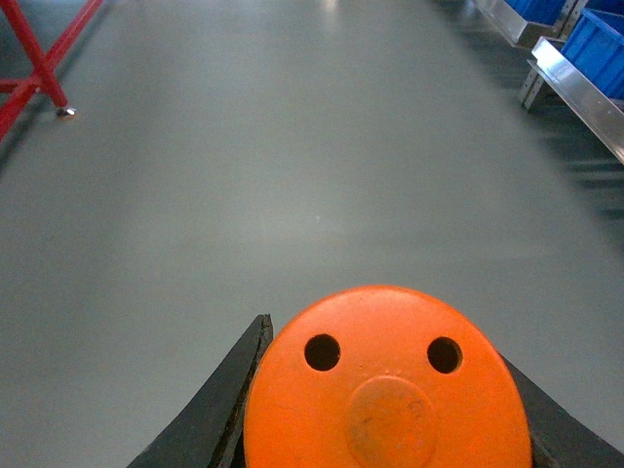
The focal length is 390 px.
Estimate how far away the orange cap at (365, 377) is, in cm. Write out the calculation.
Actual size ≈ 4.4 cm
Endpoints: (255, 377), (510, 377)
Size in the image = 510 − 255 = 255 px
Distance from the camera = focal length × actual size / size in the image = 390 × 4.4 / 255 = 6.7 cm
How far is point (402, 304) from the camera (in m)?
0.068
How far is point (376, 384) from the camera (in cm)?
6.3
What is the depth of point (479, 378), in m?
0.065
